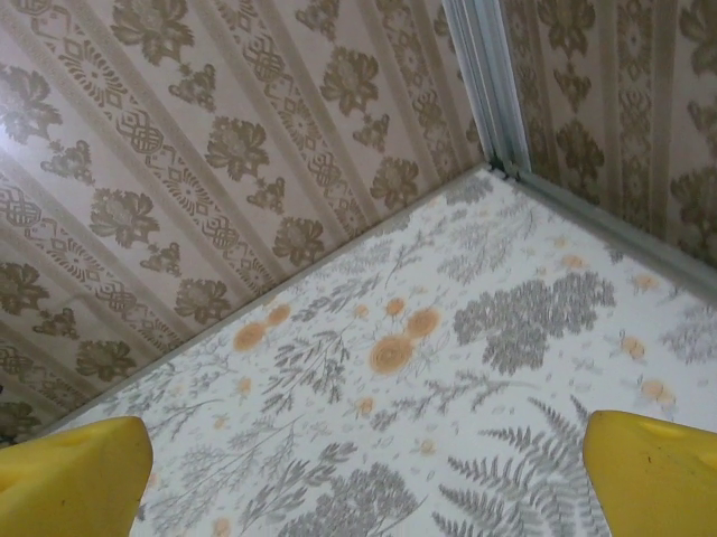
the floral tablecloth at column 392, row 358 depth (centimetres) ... 39.0
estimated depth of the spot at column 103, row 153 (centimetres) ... 42.5
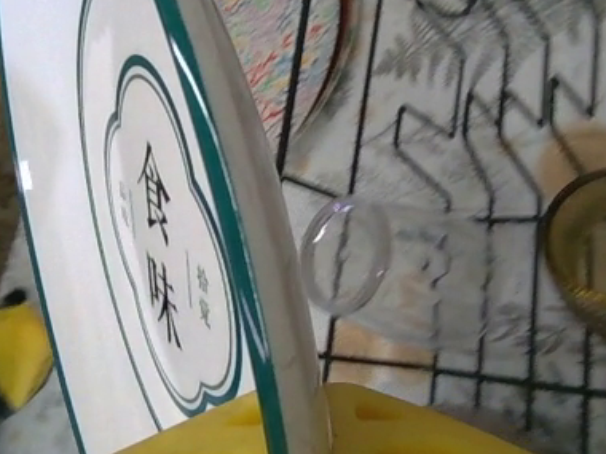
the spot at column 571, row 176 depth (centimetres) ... 33.1
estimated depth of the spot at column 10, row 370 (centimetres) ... 33.9
